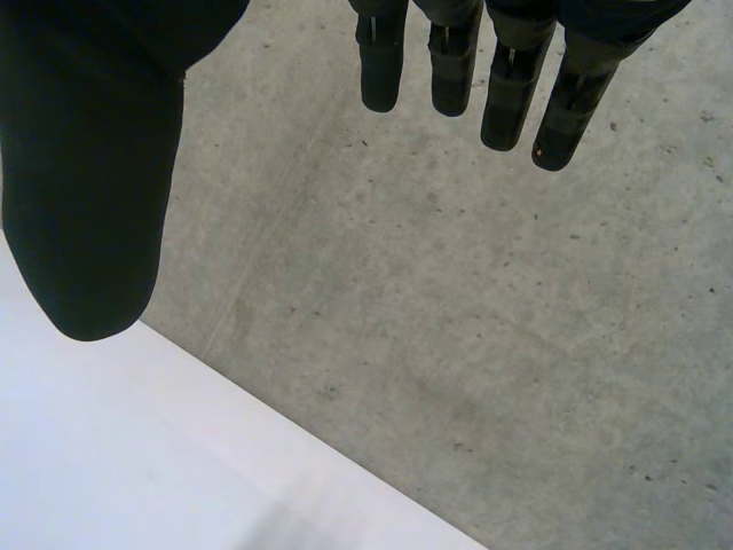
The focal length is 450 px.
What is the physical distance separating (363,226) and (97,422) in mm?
415

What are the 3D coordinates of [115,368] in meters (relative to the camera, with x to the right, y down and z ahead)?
(-0.327, 0.129, 0.593)

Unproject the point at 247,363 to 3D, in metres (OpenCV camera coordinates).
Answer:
(-0.182, 0.147, 0.717)

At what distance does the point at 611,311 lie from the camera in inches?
23.79

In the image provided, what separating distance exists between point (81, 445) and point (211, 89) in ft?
1.741

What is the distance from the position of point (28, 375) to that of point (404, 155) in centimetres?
54.2

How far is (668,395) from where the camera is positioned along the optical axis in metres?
0.593

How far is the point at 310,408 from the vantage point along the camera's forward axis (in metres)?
0.698

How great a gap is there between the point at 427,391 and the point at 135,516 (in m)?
0.393

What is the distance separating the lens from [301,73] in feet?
2.225

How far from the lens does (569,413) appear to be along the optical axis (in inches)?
24.42

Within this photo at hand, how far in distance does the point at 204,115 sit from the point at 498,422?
647 mm

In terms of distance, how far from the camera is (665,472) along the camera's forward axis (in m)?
0.597

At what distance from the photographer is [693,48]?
1.873ft

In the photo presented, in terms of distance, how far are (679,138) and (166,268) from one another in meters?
0.770

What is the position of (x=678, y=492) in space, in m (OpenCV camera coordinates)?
(0.421, 0.294, 0.595)

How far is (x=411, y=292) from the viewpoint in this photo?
25.96 inches

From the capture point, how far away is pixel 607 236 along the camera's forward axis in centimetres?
60.1
